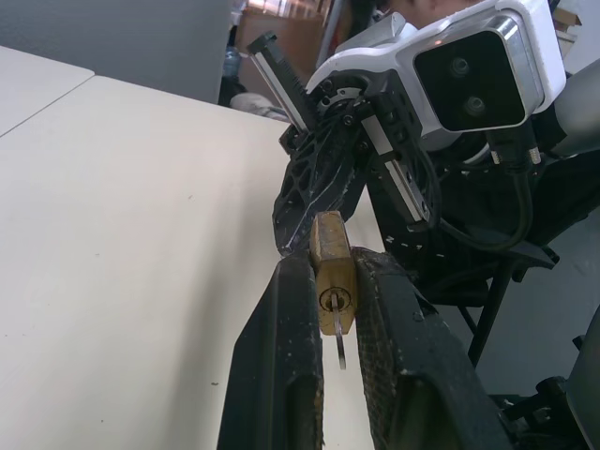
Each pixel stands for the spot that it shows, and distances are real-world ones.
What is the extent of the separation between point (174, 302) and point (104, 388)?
6.8 centimetres

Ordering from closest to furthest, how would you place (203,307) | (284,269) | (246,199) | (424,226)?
(284,269) → (424,226) → (203,307) → (246,199)

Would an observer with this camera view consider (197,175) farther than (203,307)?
Yes

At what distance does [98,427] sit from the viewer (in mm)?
181

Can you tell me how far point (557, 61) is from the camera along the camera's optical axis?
14.5cm

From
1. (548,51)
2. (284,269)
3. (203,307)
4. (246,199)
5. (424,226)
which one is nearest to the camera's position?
(284,269)

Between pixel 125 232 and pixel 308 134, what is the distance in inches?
7.61

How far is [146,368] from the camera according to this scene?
0.689 feet

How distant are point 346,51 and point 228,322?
0.181 meters

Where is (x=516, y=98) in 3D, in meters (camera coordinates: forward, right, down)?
(0.140, 0.083, -0.050)

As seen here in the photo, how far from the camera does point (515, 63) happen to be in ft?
0.435

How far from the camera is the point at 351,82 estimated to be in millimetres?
163

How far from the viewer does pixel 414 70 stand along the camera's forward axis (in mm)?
156

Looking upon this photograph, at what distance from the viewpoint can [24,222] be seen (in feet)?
0.864

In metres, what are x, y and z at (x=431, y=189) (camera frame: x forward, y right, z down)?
(0.170, 0.061, -0.017)

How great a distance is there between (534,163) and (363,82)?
0.105m

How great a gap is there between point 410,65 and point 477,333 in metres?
0.858

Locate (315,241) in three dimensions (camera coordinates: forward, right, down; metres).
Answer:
(0.100, 0.004, 0.004)

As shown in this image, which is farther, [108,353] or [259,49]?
[108,353]

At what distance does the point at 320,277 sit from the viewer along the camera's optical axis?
9.3cm

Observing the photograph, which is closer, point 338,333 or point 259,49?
point 338,333

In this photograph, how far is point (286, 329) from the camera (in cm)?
6.6

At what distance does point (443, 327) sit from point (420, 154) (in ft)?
0.349
